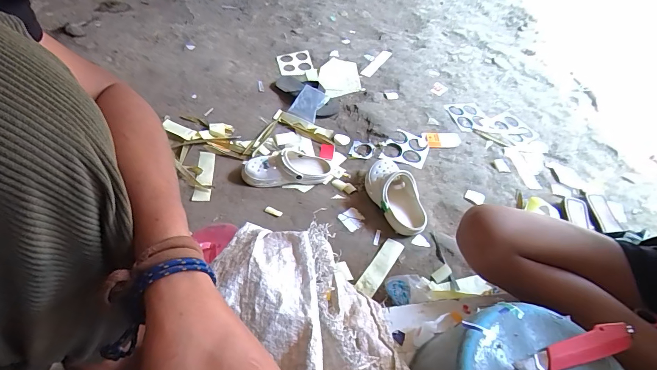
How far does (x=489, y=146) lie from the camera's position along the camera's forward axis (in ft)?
3.54

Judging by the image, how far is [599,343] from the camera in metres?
0.42

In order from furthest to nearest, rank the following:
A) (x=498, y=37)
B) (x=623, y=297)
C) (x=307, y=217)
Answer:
(x=498, y=37) → (x=307, y=217) → (x=623, y=297)

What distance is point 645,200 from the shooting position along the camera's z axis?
0.97 meters

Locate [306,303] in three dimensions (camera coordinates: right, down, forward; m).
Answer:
(-0.028, 0.153, 0.435)

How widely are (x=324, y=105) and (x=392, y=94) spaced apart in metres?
0.26

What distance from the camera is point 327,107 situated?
1.15m

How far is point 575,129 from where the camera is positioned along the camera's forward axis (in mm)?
1163

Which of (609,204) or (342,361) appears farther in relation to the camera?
(609,204)

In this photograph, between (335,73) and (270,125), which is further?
(335,73)

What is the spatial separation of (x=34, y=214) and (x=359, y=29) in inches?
61.99

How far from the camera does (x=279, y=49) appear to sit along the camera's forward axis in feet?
4.53

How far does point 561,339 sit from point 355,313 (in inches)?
10.94

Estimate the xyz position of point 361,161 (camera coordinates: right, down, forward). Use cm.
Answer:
(10.1, -7.4, 103.2)

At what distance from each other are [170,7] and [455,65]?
123.0cm

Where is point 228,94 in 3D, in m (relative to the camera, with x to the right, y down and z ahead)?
(-0.347, -0.313, 1.161)

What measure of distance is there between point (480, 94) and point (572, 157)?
0.38 m

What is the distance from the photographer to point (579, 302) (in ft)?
1.76

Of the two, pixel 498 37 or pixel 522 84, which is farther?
pixel 498 37

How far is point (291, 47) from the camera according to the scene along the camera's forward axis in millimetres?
1352

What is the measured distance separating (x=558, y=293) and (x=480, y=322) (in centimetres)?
20.9

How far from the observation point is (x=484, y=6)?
1.82 m

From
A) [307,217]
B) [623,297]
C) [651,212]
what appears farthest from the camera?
[651,212]
